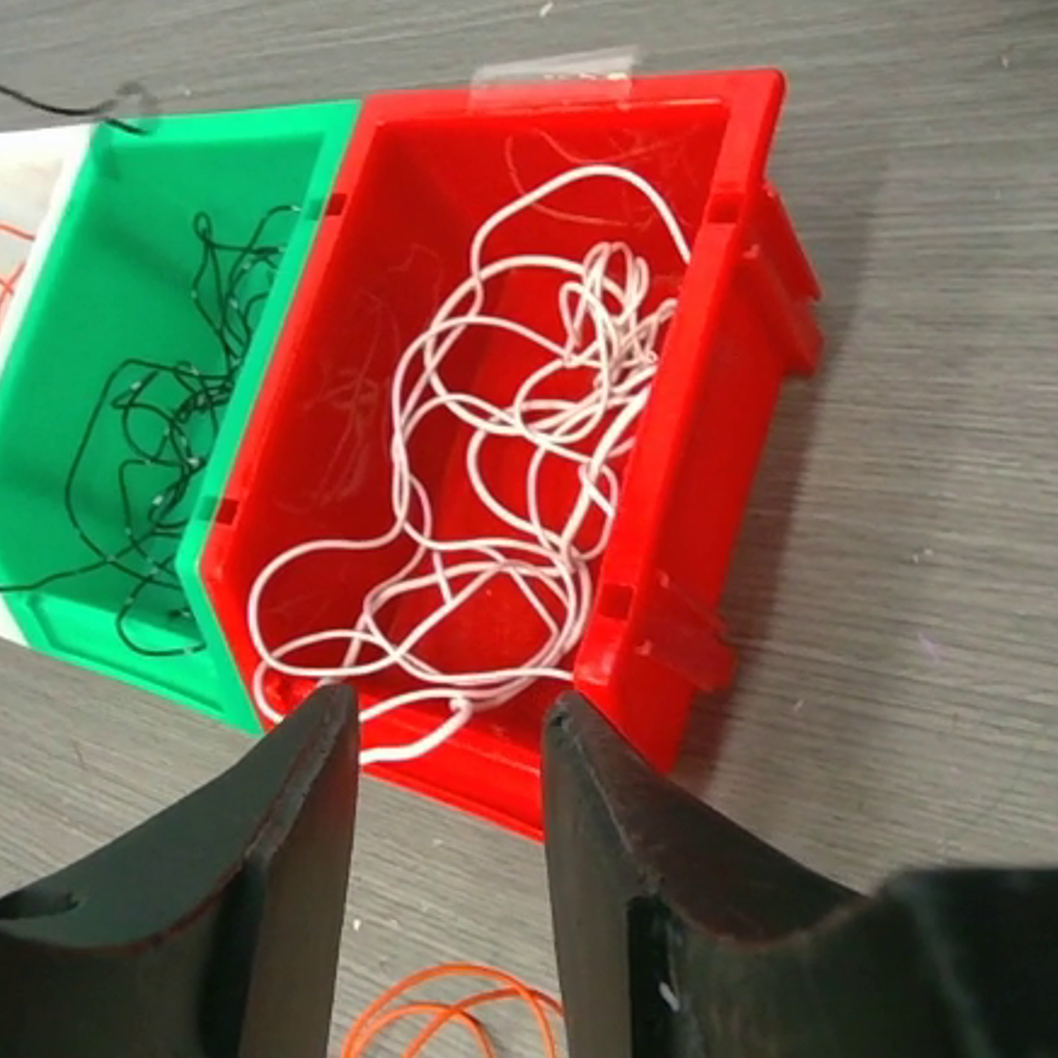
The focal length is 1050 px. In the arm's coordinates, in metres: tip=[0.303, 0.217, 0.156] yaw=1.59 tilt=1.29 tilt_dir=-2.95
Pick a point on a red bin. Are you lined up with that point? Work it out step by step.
Red bin: at (451, 148)
Spot straight below the gripper: (737, 831)
Offset right in the image ≈ -0.038 m
Offset up in the image ≈ 0.174 m
Image right, in the arm's axes = (cos(yaw), sin(yaw)) = (cos(1.59), sin(1.59)) = (-0.019, 1.000)
Image up, in the arm's axes = (-sin(yaw), cos(yaw)) = (-1.000, -0.019)
Move = offset right · image right + offset up · image up = -0.038 · (-0.019, 1.000) + 0.174 · (-1.000, -0.019) = (-0.173, -0.041) m
New position = tip + move = (0.303, 0.217) + (-0.173, -0.041) = (0.130, 0.176) m
Length of the move = √((-0.173)² + (-0.041)²) = 0.178 m
Lined up (within 0.02 m)? 0.178 ≥ 0.02, so no
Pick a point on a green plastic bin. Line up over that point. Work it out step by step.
Green plastic bin: at (110, 439)
Spot straight below the gripper: (737, 831)
Offset right in the image ≈ -0.200 m
Offset up in the image ≈ 0.147 m
Image right, in the arm's axes = (cos(yaw), sin(yaw)) = (cos(1.59), sin(1.59)) = (-0.019, 1.000)
Image up, in the arm's axes = (-sin(yaw), cos(yaw)) = (-1.000, -0.019)
Move = offset right · image right + offset up · image up = -0.200 · (-0.019, 1.000) + 0.147 · (-1.000, -0.019) = (-0.143, -0.203) m
New position = tip + move = (0.303, 0.217) + (-0.143, -0.203) = (0.160, 0.014) m
Length of the move = √((-0.143)² + (-0.203)²) = 0.248 m
Already lined up (within 0.02 m)? 0.248 ≥ 0.02, so no
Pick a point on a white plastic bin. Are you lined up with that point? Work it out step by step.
White plastic bin: at (18, 168)
Spot straight below the gripper: (737, 831)
Offset right in the image ≈ -0.227 m
Offset up in the image ≈ 0.253 m
Image right, in the arm's axes = (cos(yaw), sin(yaw)) = (cos(1.59), sin(1.59)) = (-0.019, 1.000)
Image up, in the arm's axes = (-sin(yaw), cos(yaw)) = (-1.000, -0.019)
Move = offset right · image right + offset up · image up = -0.227 · (-0.019, 1.000) + 0.253 · (-1.000, -0.019) = (-0.249, -0.232) m
New position = tip + move = (0.303, 0.217) + (-0.249, -0.232) = (0.054, -0.015) m
Length of the move = √((-0.249)² + (-0.232)²) = 0.340 m
Lined up (within 0.02 m)? 0.340 ≥ 0.02, so no
